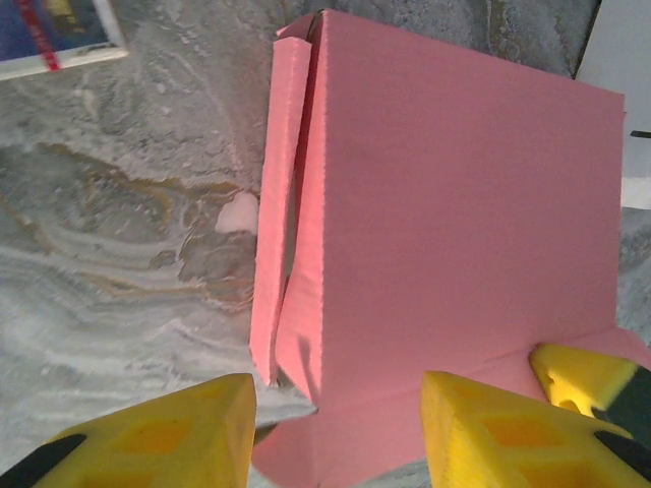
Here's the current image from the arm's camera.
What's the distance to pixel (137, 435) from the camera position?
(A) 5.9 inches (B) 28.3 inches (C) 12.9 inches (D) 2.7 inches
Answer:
D
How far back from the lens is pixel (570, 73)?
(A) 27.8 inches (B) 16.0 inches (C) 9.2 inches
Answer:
C
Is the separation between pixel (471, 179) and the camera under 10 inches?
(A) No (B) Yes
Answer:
B
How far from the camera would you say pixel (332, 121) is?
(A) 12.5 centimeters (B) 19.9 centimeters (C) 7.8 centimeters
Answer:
A
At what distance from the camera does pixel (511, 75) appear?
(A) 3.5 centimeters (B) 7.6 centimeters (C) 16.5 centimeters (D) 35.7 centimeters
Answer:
C
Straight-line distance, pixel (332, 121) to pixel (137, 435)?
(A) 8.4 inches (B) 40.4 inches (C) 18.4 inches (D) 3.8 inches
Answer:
D
